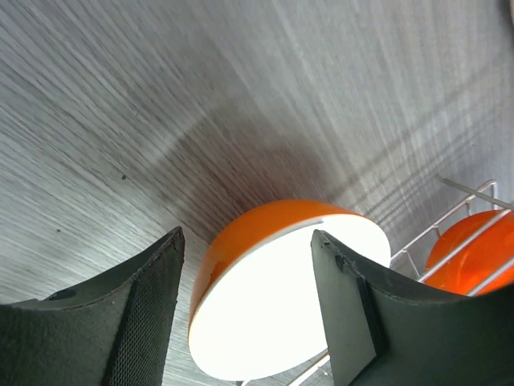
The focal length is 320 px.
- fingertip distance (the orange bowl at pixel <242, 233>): 0.5 cm
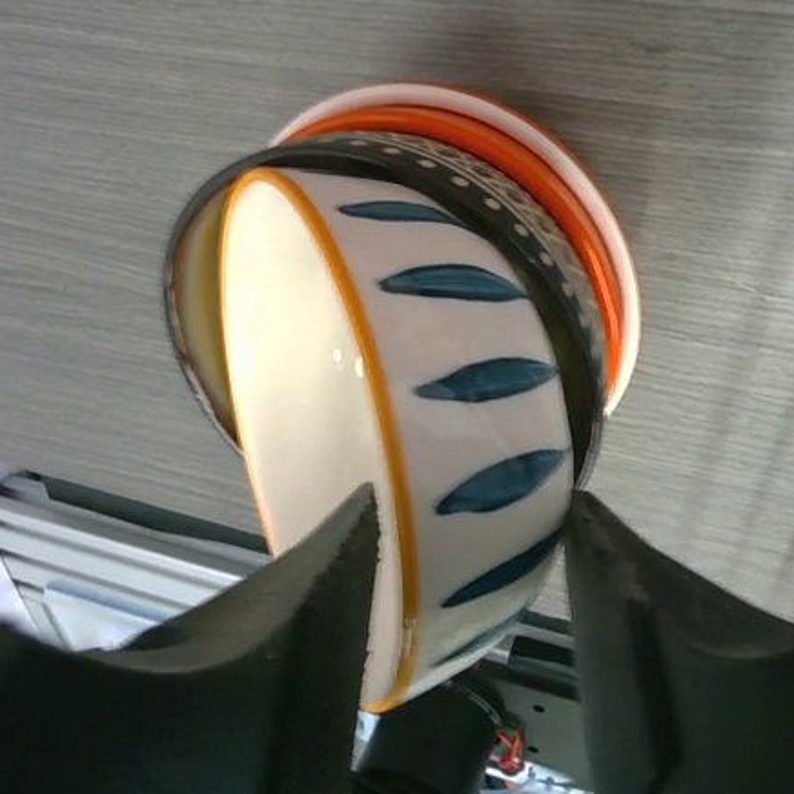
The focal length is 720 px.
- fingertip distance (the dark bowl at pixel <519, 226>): 5.6 cm
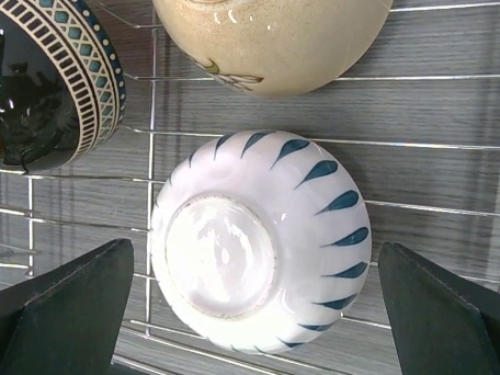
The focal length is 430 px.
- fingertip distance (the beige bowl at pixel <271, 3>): 9.3 cm
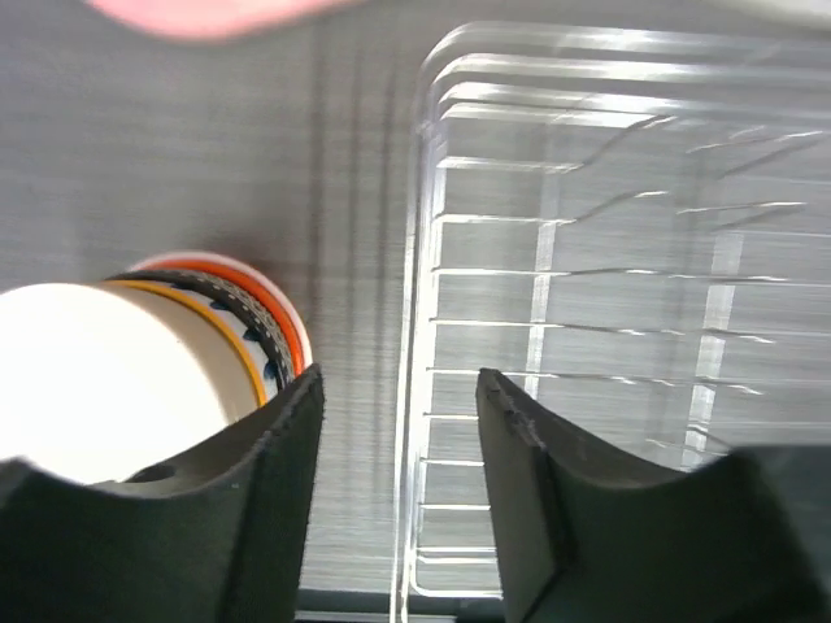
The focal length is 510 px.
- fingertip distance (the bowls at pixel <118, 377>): 9.4 cm
